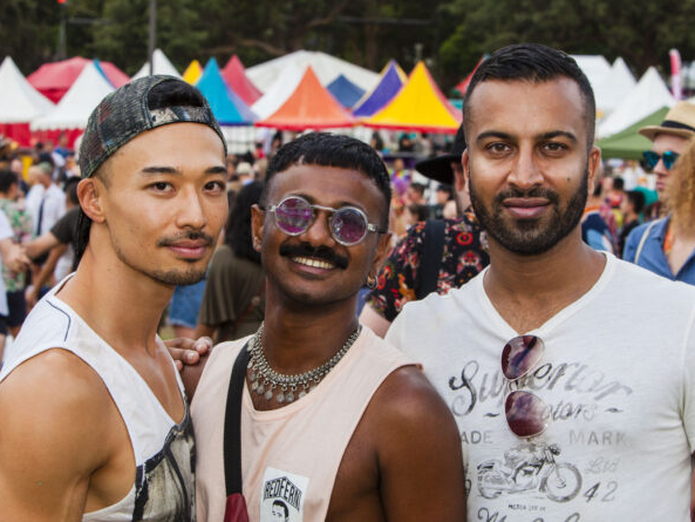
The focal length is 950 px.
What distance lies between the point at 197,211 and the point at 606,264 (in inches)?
39.0

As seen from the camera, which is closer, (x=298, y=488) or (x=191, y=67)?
(x=298, y=488)

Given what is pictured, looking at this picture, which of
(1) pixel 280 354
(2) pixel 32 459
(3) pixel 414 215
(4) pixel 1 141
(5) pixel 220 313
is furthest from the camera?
(4) pixel 1 141

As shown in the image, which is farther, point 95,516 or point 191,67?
point 191,67

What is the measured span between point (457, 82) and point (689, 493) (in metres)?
52.0

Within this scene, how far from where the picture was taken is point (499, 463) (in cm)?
214

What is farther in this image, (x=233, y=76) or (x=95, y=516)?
(x=233, y=76)

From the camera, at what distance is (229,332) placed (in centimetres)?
589

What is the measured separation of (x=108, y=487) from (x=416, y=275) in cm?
157

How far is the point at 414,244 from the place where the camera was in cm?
339

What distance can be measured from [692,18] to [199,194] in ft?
141

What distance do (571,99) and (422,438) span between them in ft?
2.85

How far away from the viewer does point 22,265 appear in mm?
7336

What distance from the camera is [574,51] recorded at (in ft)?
150

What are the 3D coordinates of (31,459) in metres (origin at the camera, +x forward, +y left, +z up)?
(1.90, 0.63, -0.40)

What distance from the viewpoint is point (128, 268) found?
2.25 meters

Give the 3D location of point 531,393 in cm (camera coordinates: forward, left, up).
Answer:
(212, -41, -30)

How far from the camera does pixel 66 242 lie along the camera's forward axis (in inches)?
326

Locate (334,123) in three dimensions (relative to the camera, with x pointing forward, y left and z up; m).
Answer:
(17.19, 0.23, 2.49)

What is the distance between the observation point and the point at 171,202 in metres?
2.21

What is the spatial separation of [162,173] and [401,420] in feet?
2.60

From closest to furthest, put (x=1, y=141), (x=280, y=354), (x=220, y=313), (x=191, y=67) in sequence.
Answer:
(x=280, y=354), (x=220, y=313), (x=1, y=141), (x=191, y=67)

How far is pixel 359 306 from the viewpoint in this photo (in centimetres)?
519
